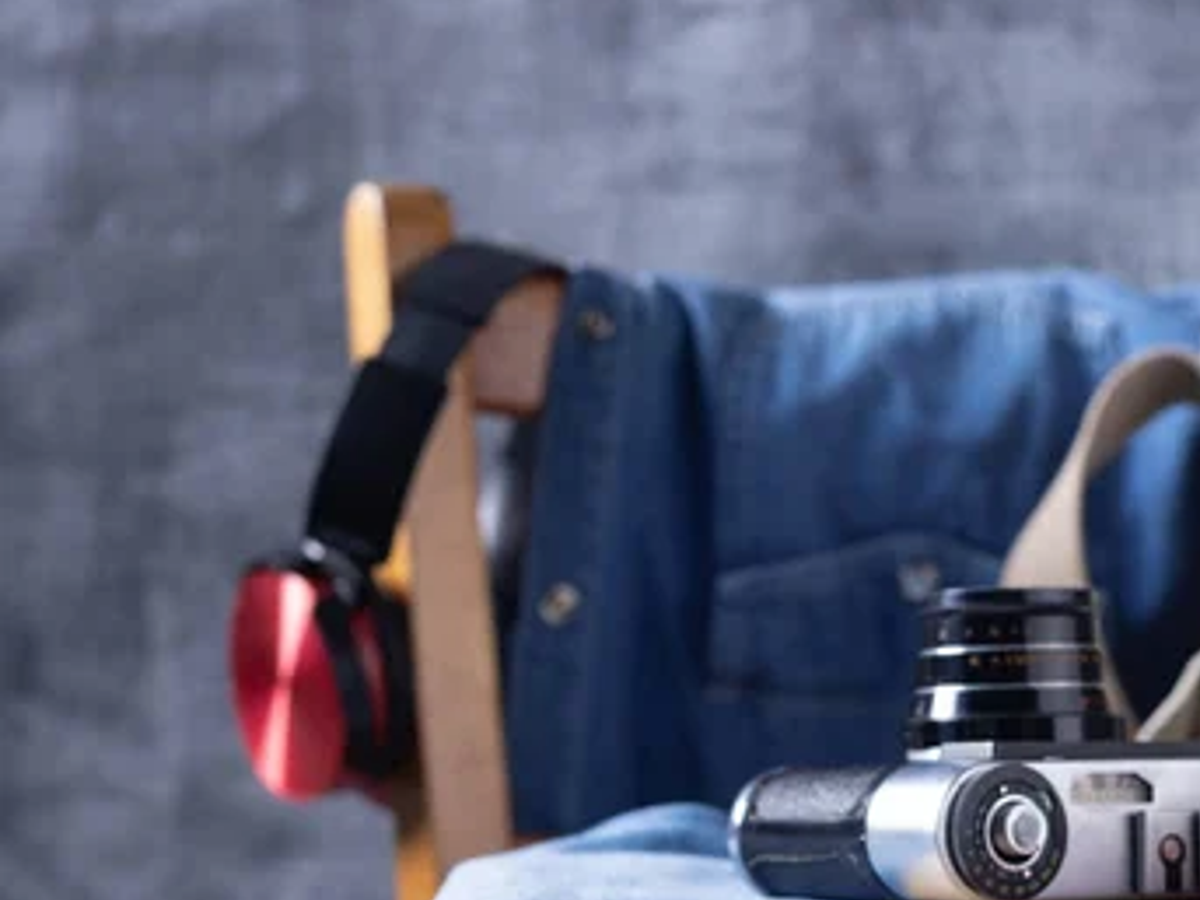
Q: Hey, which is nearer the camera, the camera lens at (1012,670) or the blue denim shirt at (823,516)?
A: The camera lens.
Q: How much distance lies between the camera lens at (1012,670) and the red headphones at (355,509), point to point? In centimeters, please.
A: ~22.2cm.
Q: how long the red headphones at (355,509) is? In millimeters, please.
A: ~171mm.
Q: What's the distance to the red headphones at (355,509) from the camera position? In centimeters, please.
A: ~91.5cm.
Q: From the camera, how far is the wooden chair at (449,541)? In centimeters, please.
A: ~95.4cm.
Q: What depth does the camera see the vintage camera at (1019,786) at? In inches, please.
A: ~27.7in.
